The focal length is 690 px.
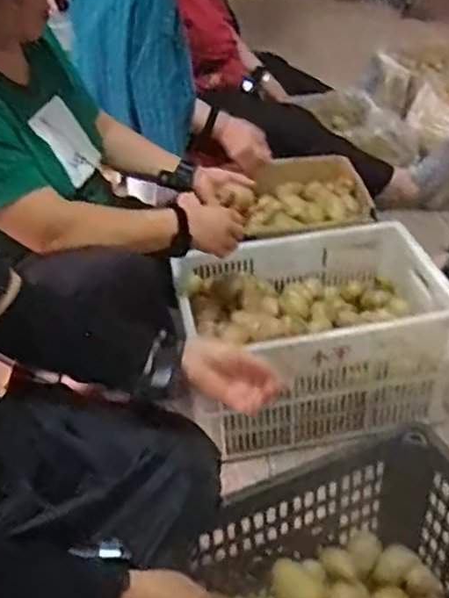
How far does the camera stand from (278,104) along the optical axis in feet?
6.63

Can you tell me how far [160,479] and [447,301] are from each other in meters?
0.69

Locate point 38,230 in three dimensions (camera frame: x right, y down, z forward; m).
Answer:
(-0.277, -0.102, 1.026)

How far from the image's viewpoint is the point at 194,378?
798mm

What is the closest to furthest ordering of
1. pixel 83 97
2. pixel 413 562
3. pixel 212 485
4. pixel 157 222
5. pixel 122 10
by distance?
pixel 212 485
pixel 413 562
pixel 157 222
pixel 83 97
pixel 122 10

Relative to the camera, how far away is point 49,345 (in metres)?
1.16

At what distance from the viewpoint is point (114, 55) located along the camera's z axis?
1.62 meters

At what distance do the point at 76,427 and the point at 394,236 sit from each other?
85.1 centimetres

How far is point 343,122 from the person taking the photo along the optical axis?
2.13 m

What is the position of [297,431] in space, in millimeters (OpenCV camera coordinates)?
(133, 241, 1272)

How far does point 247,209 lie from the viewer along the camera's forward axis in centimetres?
139.2

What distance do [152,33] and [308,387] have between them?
915 mm

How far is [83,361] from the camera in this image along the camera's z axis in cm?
120.2

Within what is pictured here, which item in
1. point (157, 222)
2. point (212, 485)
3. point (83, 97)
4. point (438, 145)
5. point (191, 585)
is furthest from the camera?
point (438, 145)

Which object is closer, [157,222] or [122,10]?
[157,222]

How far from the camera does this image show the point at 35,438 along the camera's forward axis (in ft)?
2.57

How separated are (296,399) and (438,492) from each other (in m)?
0.35

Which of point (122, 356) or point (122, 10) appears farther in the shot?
point (122, 10)

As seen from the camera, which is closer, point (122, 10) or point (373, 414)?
point (373, 414)

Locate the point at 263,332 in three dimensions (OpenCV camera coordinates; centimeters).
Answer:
(6.8, 5.9, 123.2)

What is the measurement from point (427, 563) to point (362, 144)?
1.28 metres

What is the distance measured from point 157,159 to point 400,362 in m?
0.61

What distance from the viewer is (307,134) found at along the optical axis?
6.718 ft
